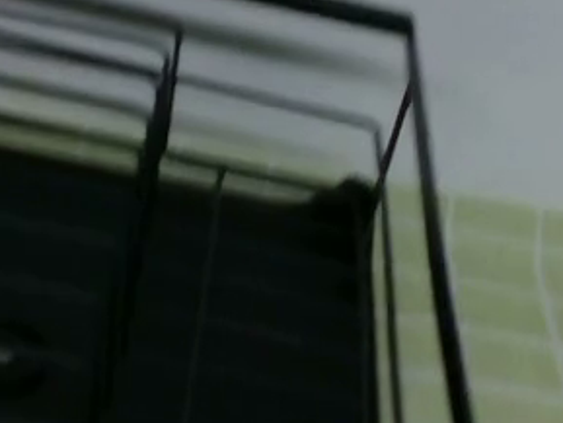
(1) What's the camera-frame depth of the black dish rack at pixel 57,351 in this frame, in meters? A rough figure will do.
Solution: 0.51 m.
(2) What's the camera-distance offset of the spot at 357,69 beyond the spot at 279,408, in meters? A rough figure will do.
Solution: 0.17 m.
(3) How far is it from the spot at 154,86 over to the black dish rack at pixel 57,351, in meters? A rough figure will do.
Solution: 0.21 m.
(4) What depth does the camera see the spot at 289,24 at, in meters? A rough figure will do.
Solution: 0.66 m.
